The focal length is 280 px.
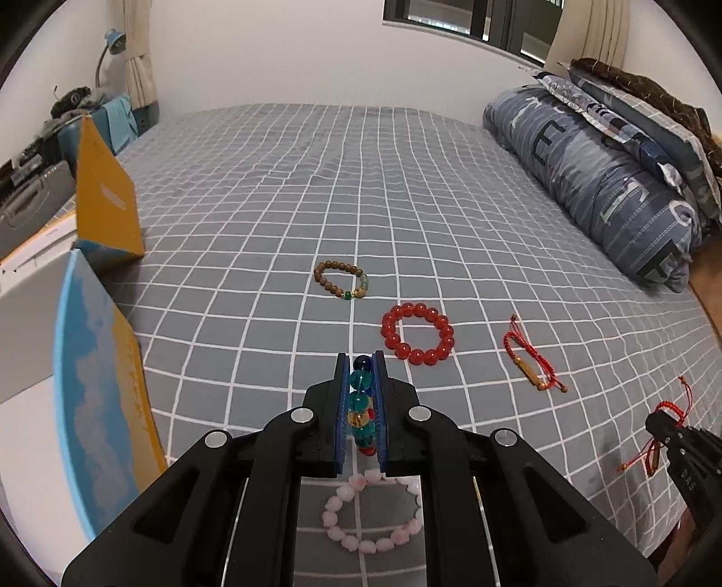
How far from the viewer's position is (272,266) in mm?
316

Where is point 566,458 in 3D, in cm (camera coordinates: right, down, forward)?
(19.5, 15.2, 17.2)

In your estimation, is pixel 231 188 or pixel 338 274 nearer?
pixel 338 274

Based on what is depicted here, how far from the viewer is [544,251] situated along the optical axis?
41.8cm

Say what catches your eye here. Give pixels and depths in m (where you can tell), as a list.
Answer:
- grey checked bedspread (280,190): 0.471 m
- multicoloured glass-bead bracelet (360,407)

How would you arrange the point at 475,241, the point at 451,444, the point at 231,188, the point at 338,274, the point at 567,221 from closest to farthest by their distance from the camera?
the point at 451,444 → the point at 338,274 → the point at 475,241 → the point at 231,188 → the point at 567,221

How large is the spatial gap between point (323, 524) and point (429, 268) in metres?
0.30

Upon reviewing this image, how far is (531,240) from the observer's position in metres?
0.44

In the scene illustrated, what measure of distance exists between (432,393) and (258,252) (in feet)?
0.85

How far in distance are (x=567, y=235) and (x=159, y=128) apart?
140.5cm

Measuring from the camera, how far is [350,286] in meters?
0.30

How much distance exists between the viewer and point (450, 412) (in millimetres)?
207

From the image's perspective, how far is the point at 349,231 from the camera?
1.265ft

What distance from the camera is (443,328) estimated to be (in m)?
0.27

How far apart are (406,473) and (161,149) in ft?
3.32

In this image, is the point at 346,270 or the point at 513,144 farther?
the point at 513,144

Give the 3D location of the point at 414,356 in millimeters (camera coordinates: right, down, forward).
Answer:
(49, 53, 238)

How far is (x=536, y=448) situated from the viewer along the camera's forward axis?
0.18 m
